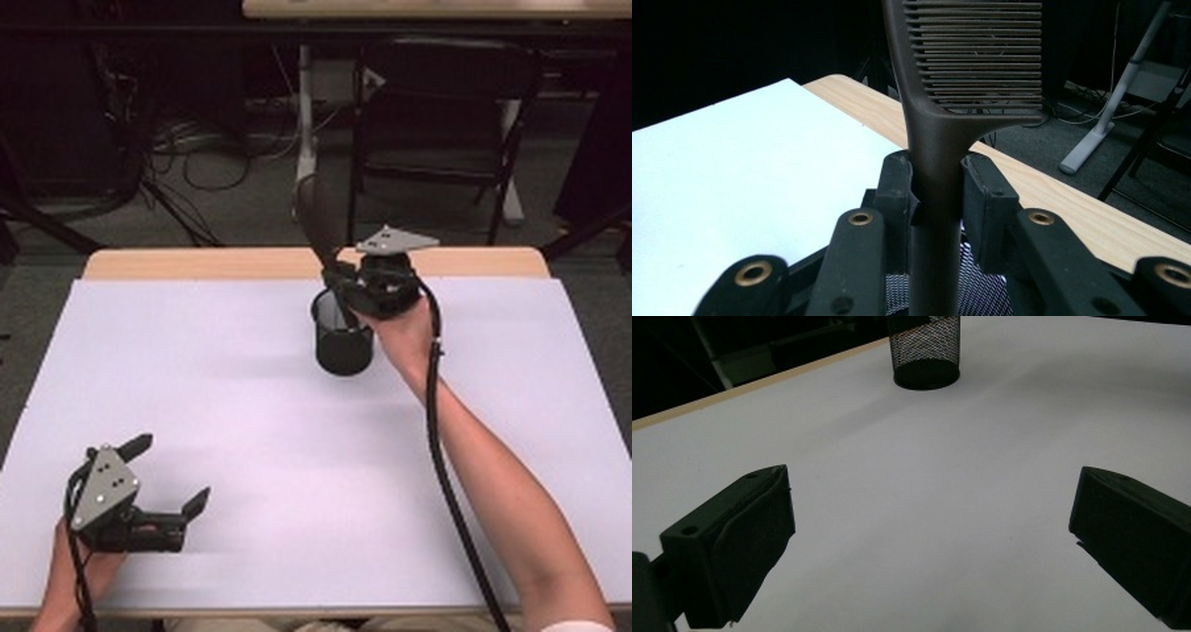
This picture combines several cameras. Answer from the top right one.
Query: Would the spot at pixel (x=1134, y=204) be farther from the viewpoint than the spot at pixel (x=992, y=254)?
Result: Yep.
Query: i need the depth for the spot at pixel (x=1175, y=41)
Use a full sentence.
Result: The photo places the spot at pixel (x=1175, y=41) at a depth of 110.8cm.
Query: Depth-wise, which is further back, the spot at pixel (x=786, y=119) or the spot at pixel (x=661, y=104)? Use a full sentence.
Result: Ranking the spot at pixel (x=786, y=119) and the spot at pixel (x=661, y=104) by depth, the farther comes out as the spot at pixel (x=661, y=104).
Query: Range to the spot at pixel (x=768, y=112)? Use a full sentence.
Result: Looking through the camera, the spot at pixel (x=768, y=112) is about 40.4cm away.
